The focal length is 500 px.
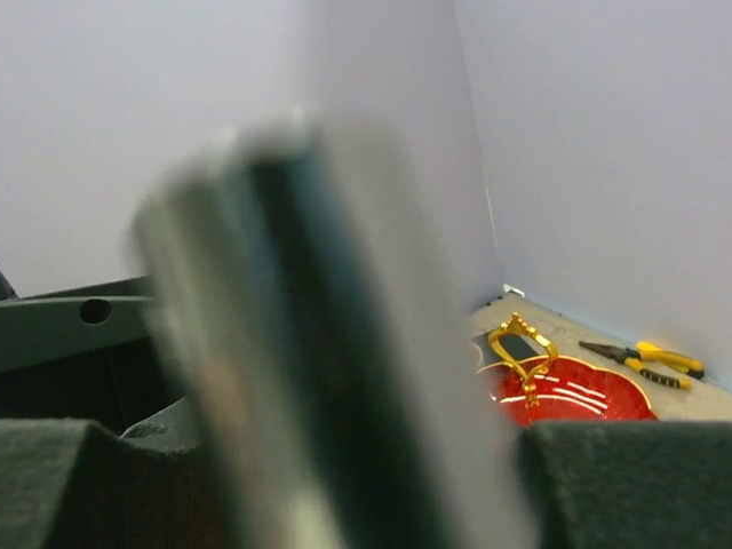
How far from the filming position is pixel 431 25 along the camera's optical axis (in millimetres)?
811

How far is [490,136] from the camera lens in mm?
903

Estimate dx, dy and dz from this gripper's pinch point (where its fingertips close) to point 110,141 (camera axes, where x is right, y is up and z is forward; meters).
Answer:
(-0.333, 0.197, 0.498)

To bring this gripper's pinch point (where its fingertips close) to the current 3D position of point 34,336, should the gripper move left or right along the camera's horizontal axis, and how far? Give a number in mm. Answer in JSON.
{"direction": "left", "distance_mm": 86}

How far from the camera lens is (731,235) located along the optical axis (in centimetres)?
60.9

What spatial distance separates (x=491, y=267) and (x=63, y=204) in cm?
76.3

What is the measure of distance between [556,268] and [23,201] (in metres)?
0.83

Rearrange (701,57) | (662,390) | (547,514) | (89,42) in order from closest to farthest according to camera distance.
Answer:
(547,514)
(701,57)
(89,42)
(662,390)

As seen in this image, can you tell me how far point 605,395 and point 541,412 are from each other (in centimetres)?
4.8

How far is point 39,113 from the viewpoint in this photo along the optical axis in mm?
602

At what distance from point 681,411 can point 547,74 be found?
0.49 meters

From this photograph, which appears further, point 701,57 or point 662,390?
point 662,390

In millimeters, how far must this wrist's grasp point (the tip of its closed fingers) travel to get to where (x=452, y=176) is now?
806

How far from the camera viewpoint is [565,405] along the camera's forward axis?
1.301 ft

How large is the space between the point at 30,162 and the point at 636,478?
2.462 ft

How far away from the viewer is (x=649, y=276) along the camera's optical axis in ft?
2.40

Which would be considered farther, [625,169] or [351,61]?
[351,61]

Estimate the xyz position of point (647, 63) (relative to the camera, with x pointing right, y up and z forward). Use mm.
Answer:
(334, 251, 613)

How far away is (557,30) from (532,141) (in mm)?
171

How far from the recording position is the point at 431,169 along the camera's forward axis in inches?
35.03

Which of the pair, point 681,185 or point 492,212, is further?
point 492,212

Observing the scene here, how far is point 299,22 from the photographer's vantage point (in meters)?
0.72

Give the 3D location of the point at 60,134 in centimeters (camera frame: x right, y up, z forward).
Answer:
(-39.8, 18.2, 61.8)

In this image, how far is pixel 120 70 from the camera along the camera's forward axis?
2.066ft

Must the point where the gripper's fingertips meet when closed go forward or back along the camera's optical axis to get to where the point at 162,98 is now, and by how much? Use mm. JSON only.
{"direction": "forward", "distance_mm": 513}

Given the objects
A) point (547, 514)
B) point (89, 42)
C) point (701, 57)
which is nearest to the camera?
point (547, 514)

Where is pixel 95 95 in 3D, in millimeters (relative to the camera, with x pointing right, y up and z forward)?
(-353, 233, 624)
